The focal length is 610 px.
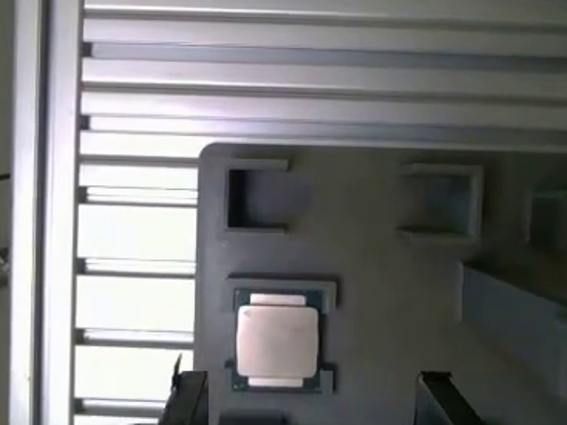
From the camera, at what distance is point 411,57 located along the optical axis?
333 millimetres

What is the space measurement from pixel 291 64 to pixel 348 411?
0.630 ft

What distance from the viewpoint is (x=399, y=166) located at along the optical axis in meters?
0.328

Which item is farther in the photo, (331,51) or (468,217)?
(331,51)

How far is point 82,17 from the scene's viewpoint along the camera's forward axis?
331 millimetres

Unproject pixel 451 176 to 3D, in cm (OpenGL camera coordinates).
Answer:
(8.7, 1.8, -31.7)

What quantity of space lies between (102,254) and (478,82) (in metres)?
0.226

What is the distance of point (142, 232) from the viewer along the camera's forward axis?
1.099ft

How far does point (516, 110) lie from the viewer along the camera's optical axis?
0.335 meters

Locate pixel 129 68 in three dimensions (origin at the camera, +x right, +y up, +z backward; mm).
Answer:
(-84, 79, -330)

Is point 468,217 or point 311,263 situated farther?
point 311,263

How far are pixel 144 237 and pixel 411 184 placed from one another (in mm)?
148

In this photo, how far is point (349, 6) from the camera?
1.086 ft

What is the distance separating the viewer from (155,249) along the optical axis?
1.101 feet

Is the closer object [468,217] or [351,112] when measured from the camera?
[468,217]

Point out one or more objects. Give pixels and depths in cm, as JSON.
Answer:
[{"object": "cpu", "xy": [277, 342], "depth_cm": 31.7}]

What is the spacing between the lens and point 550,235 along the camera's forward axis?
0.308 metres

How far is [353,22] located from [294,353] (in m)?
0.180
